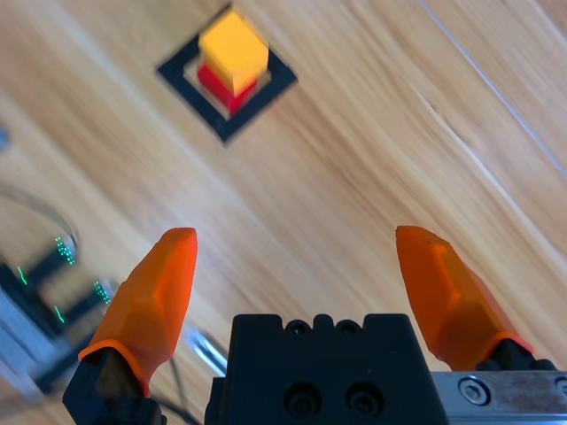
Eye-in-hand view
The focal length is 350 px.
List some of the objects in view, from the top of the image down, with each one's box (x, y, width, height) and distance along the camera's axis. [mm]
- black square frame: [157, 4, 140, 141], 340 mm
- yellow cube: [199, 9, 69, 87], 268 mm
- red cube: [198, 63, 60, 52], 306 mm

